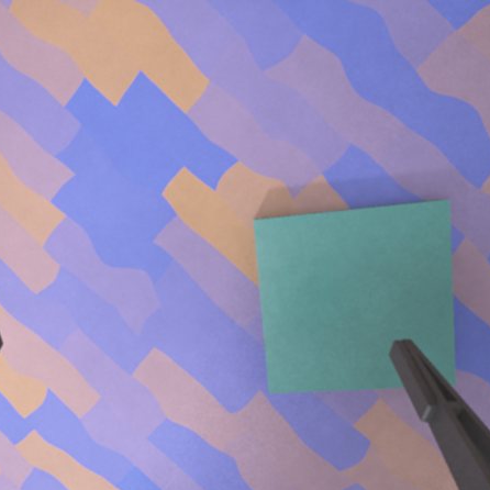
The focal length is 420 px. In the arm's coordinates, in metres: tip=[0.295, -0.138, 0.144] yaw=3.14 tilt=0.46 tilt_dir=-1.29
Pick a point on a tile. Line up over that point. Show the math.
Tile: pixel (355, 294)
Spot straight below the gripper: (225, 276)
Error right in the picture ≈ 0.063 m
Error up in the picture ≈ -0.005 m
Picture right, in the arm's axes = (cos(yaw), sin(yaw)) = (cos(3.14), sin(3.14)) = (-1.000, 0.002)
Picture up, in the arm's axes = (-sin(yaw), cos(yaw)) = (-0.002, -1.000)
Move = error right * picture right + error up * picture up = 0.063 * (-1.000, 0.002) + (-0.005) * (-0.002, -1.000) = (-0.063, 0.005) m
New position = tip + move = (0.295, -0.138) + (-0.063, 0.005) = (0.232, -0.133) m
Length of the move = sqrt((-0.063)^2 + 0.005^2) = 0.063 m
Lined up before the move (within 0.02 m)? 0.063 >= 0.02, so no
